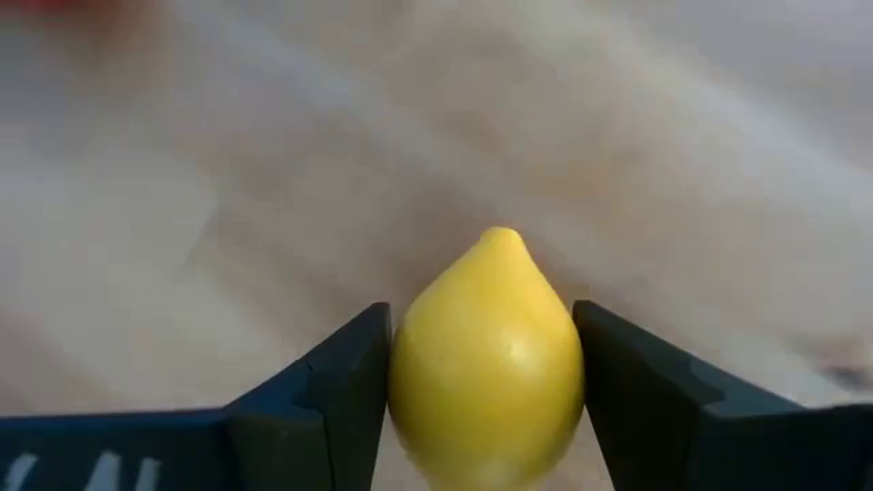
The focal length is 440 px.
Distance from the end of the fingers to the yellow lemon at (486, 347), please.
0.028 m

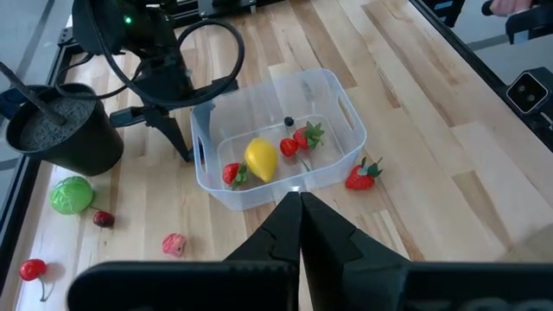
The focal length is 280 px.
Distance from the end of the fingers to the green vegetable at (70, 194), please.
0.385 m

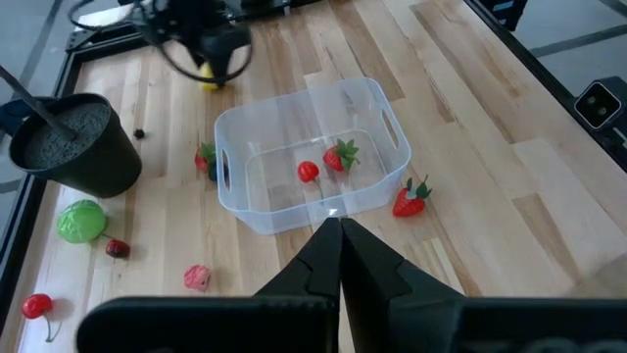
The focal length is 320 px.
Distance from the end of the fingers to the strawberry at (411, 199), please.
0.257 m

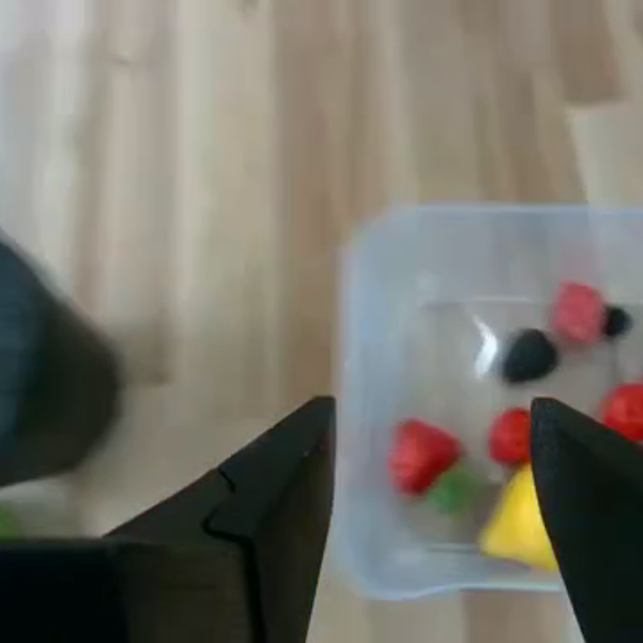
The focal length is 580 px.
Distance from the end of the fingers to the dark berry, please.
0.153 m

